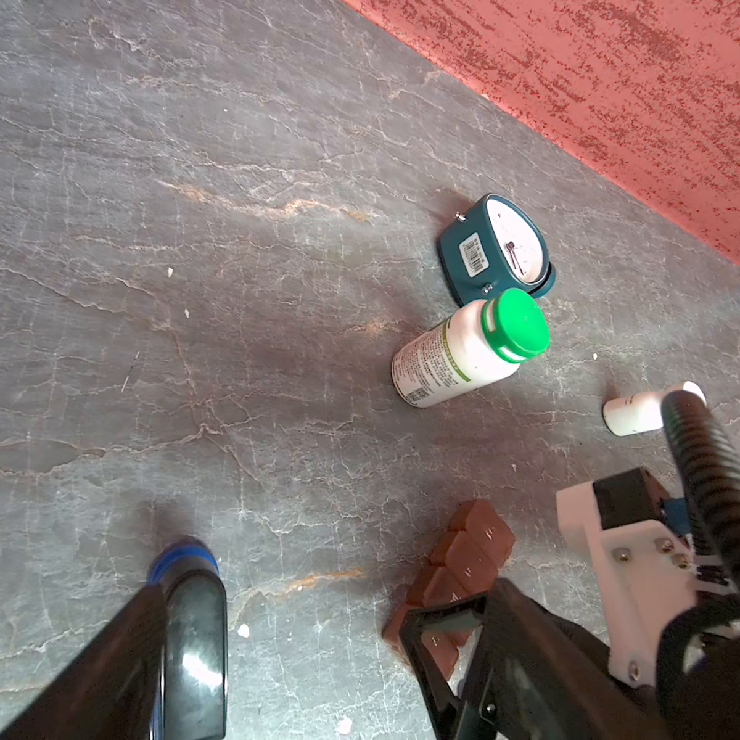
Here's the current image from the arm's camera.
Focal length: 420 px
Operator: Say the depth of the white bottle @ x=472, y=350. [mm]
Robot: Approximately 256 millimeters.
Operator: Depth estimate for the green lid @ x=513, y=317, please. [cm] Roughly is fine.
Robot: It's roughly 24 centimeters from the lens.
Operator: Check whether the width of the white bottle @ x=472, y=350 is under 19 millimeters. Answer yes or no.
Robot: No.
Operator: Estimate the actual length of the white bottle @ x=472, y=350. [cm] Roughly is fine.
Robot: It's about 11 centimeters long.
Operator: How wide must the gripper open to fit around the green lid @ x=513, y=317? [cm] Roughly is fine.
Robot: I'd estimate 4 centimeters.
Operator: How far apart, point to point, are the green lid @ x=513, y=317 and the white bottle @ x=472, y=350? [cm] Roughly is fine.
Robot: They're about 3 centimeters apart.
